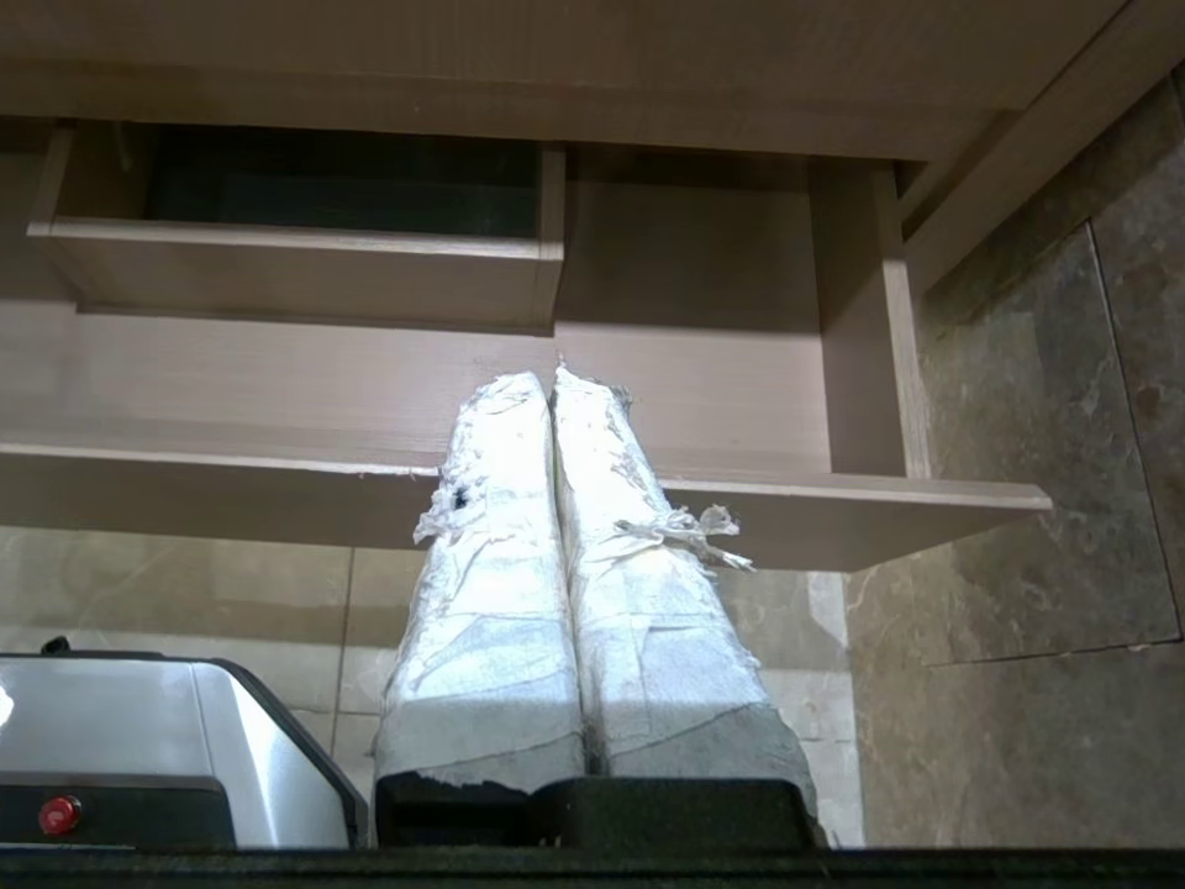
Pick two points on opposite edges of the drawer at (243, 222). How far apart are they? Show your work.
True span ≈ 42.0 cm
Endpoints: (33, 213), (562, 237)
Span in pixels = √((562 - 33)² + (237 - 213)²) = 530 px
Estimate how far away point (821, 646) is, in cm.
88.8
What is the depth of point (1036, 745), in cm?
58.4
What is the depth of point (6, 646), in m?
0.89
